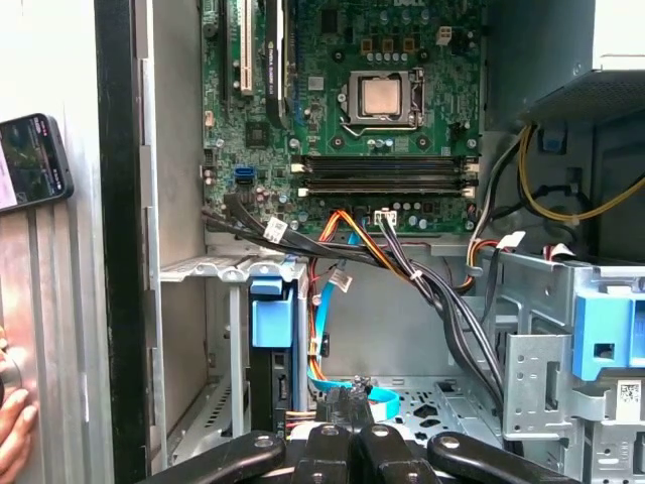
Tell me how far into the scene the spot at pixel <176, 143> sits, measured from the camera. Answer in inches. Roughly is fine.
The spot at pixel <176, 143> sits about 12 inches away.
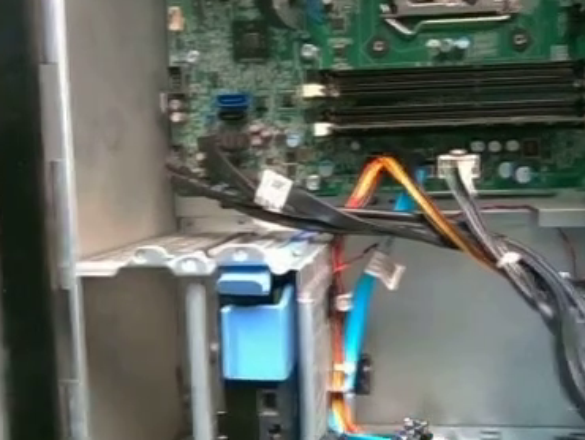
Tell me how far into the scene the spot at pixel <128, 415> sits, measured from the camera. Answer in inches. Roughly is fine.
The spot at pixel <128, 415> sits about 12 inches away.
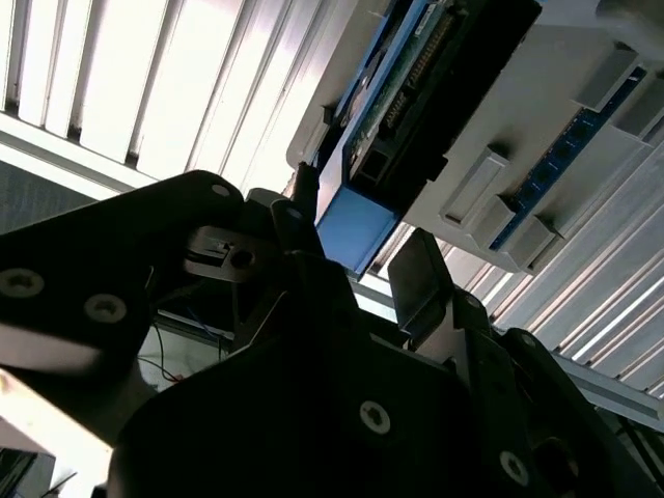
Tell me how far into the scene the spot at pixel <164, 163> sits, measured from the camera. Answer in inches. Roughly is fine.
The spot at pixel <164, 163> sits about 11 inches away.
